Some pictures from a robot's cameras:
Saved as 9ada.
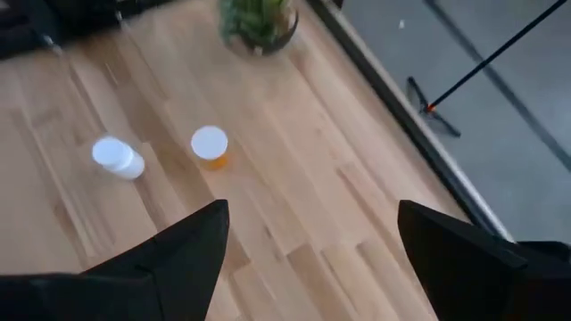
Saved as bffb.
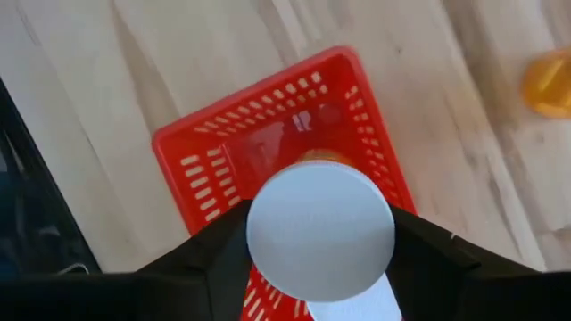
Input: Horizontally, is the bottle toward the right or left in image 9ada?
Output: left
